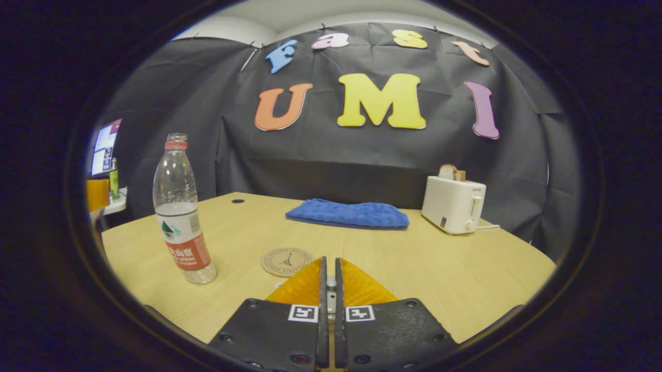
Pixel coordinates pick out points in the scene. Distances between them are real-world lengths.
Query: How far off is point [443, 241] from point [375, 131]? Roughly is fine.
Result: 0.50m
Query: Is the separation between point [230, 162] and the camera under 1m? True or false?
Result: True
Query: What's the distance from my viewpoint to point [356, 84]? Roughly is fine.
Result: 0.59m
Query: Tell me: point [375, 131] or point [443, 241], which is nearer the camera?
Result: Point [443, 241]
